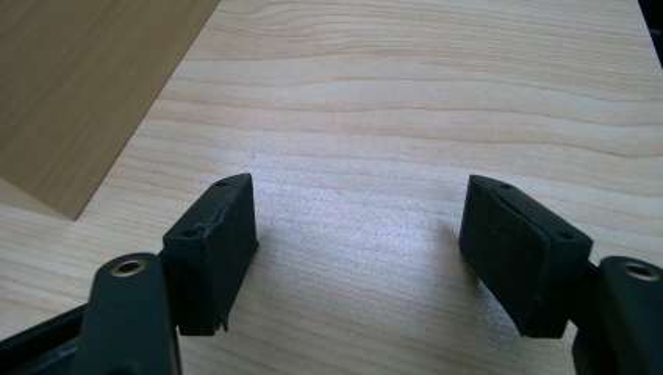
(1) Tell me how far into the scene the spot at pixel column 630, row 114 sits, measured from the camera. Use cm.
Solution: 13 centimetres.
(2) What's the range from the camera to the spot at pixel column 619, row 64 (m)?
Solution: 0.14 metres.
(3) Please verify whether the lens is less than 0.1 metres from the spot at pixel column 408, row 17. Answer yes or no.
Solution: No.
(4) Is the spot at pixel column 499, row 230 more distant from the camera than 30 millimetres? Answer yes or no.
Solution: Yes.
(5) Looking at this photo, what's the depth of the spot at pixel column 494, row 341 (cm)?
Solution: 9 centimetres.
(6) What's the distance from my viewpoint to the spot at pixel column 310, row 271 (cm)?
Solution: 10 centimetres.
